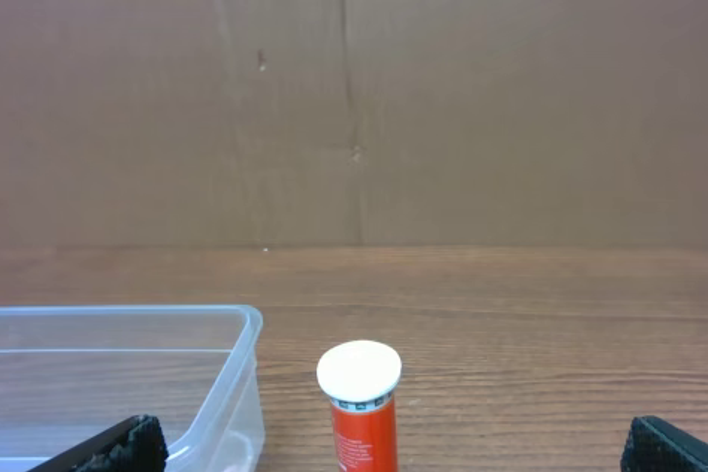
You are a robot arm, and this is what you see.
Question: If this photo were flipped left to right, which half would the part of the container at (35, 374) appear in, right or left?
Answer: Right.

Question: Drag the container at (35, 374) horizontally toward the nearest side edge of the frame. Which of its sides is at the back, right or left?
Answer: Right.

